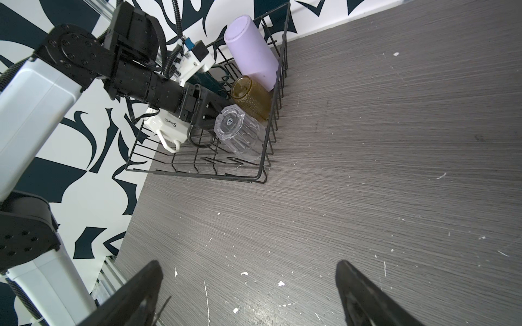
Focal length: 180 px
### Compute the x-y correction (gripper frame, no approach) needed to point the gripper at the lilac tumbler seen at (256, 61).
Right: 0.3 cm, up: 9.6 cm.

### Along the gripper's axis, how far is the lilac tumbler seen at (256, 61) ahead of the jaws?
34.8 cm.

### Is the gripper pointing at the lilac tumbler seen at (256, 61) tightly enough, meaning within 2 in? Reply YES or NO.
NO.

